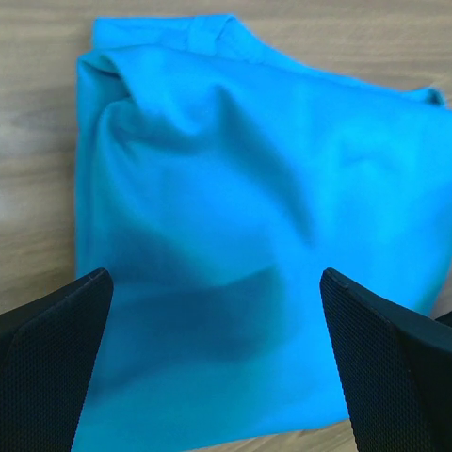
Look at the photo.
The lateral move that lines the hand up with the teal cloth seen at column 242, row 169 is 0.5 inches right.
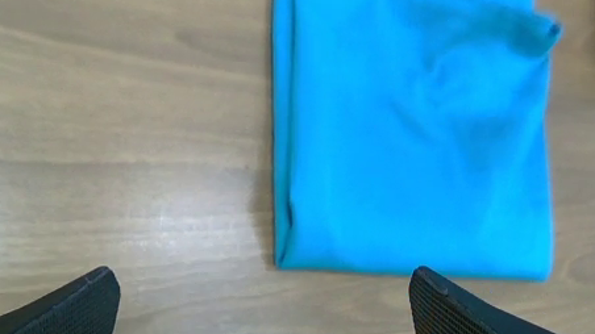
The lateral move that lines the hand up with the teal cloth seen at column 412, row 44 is 3.5 inches right.
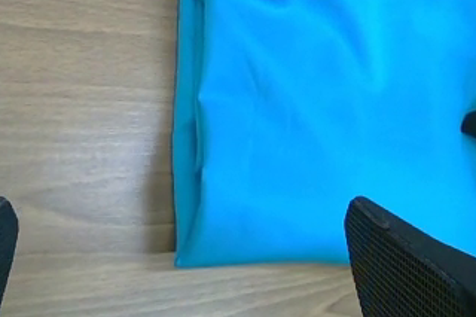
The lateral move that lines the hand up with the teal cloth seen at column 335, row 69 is 3.1 inches right.
